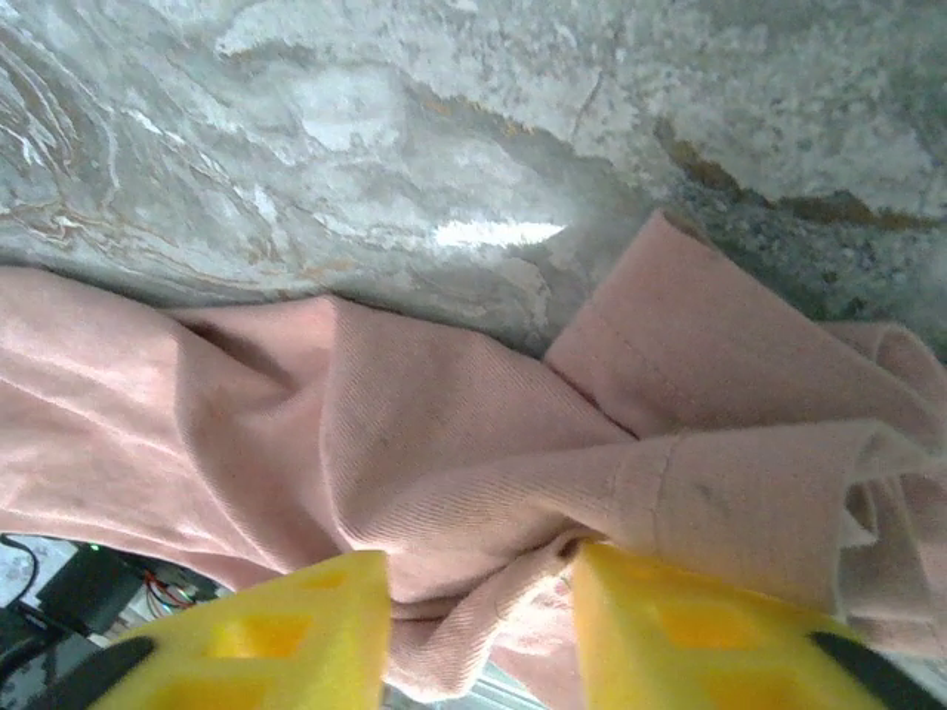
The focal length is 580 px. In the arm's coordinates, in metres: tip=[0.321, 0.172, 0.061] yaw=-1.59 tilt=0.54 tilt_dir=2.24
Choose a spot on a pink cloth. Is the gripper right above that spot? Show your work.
Pink cloth: pixel (737, 440)
Going straight down, the gripper lands at: (506, 521)
Offset right in the image ~ 0.029 m
Offset up in the image ~ 0.027 m
Image right, in the arm's axes = (cos(yaw), sin(yaw)) = (cos(-1.59), sin(-1.59)) = (-0.019, -1.000)
Image up, in the arm's axes = (-sin(yaw), cos(yaw)) = (1.000, -0.019)
Move = offset right * image right + offset up * image up = 0.029 * (-0.019, -1.000) + 0.027 * (1.000, -0.019) = (0.026, -0.030) m
Target = tip + move = (0.321, 0.172) + (0.026, -0.030) = (0.347, 0.142) m
Distance to move = sqrt(0.026**2 + (-0.030)**2) = 0.040 m
Lined up (within 0.02 m)? 0.040 >= 0.02, so no
